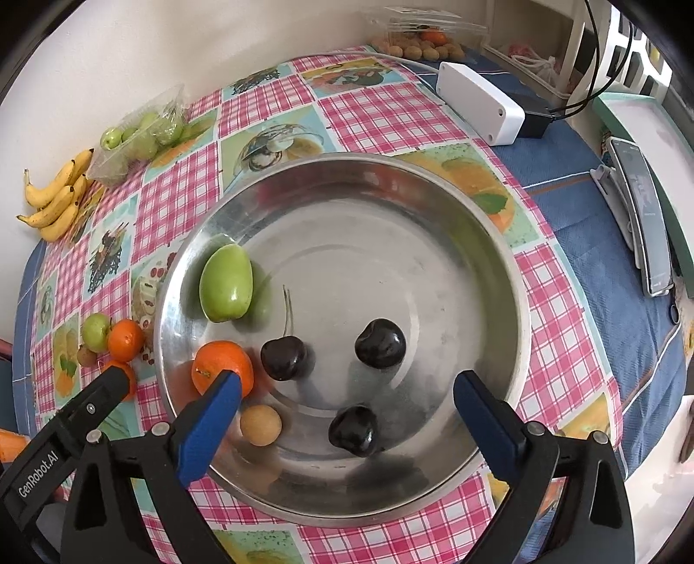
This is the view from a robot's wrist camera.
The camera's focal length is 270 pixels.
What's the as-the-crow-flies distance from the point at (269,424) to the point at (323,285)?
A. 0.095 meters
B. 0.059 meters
A

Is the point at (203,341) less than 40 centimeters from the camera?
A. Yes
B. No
A

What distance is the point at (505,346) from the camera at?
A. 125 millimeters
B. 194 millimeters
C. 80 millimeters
A

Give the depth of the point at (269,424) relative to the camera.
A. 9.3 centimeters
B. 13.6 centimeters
B

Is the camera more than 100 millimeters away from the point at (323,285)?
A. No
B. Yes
B

